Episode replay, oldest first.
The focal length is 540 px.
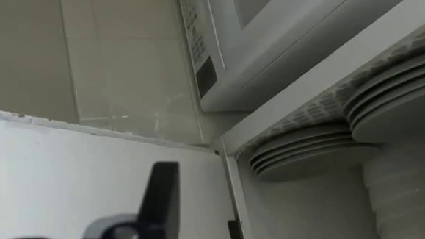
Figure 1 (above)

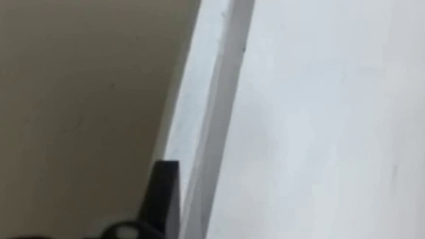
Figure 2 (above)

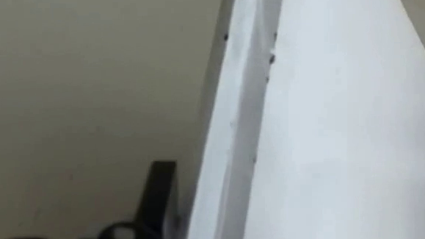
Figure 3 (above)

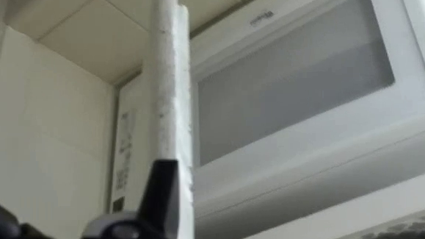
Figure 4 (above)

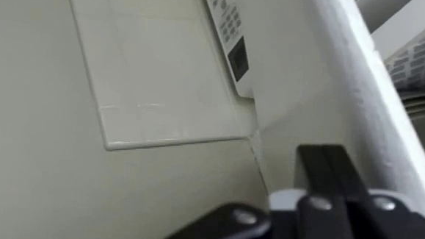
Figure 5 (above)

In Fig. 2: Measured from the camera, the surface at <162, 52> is 50.7 centimetres away.
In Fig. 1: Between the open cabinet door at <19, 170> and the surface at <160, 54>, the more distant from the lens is the surface at <160, 54>.
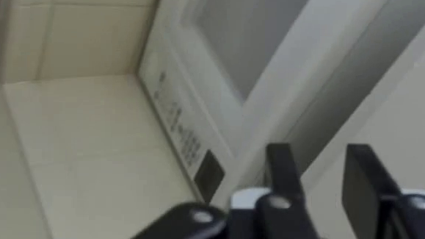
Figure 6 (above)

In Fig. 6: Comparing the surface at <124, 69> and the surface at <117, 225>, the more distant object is the surface at <124, 69>.
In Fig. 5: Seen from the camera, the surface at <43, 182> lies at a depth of 61.8 centimetres.
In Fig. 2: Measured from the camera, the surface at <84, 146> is 47.5 centimetres away.
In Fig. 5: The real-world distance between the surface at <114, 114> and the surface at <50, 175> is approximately 12.1 centimetres.
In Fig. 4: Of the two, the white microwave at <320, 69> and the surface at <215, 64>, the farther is the surface at <215, 64>.
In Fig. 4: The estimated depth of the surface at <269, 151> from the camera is 64.8 centimetres.
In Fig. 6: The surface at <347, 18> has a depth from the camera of 50.0 centimetres.
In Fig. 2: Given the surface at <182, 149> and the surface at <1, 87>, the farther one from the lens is the surface at <1, 87>.
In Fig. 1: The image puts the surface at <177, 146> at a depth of 80.7 centimetres.
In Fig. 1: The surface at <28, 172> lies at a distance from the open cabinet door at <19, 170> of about 0.9 centimetres.
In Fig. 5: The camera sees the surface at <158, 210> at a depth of 67.6 centimetres.
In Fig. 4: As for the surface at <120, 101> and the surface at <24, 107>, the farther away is the surface at <120, 101>.
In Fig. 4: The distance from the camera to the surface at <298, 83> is 68.8 centimetres.
